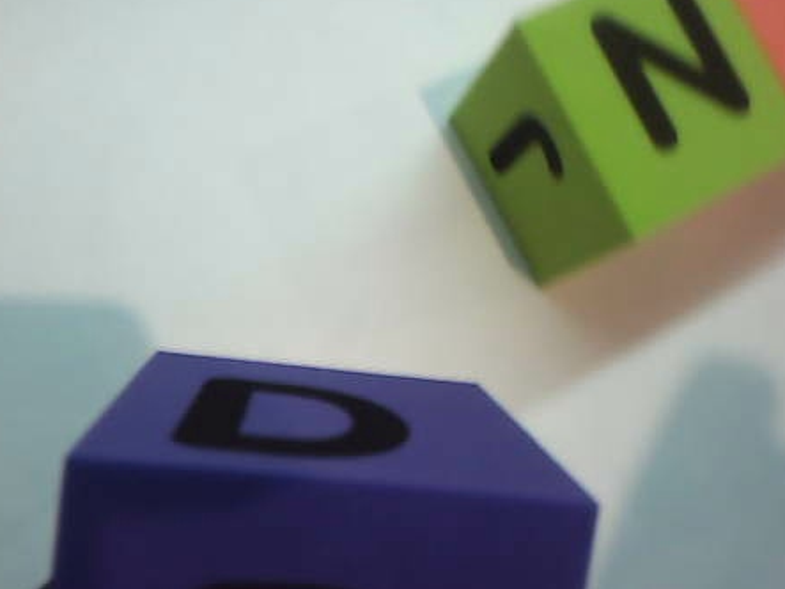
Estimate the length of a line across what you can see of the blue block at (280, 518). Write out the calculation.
Physical size ≈ 4.8 cm
Endpoints: (61, 518), (594, 518)
Apparent size = 594 − 61 = 533 px
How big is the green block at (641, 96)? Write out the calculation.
Physical size ≈ 6.9 cm
Endpoints: (484, 182), (753, 36)
Apparent size = √((753 − 484)² + (182 − 36)²) = 306 px
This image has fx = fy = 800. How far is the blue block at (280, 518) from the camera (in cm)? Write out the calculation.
Distance from the camera = focal length × physical size ÷ apparent size = 800 × 4.8 ÷ 533 = 7.2 cm
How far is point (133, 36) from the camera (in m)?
0.199
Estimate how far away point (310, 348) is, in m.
0.192
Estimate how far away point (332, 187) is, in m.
0.202
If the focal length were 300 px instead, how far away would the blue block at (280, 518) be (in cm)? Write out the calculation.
Distance from the camera = focal length × physical size ÷ apparent size = 300 × 4.8 ÷ 533 = 2.7 cm
